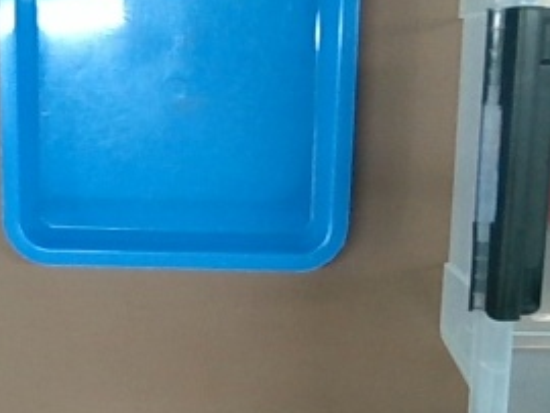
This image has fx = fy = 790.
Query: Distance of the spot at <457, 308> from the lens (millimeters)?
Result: about 612 mm
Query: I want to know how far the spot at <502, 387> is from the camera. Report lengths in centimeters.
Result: about 49.0 cm
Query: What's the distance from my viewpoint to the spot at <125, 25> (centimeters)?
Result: about 59.8 cm
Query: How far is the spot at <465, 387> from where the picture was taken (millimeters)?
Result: about 671 mm
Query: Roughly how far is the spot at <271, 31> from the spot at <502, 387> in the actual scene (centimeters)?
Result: about 30.3 cm
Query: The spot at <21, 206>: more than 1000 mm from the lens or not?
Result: no
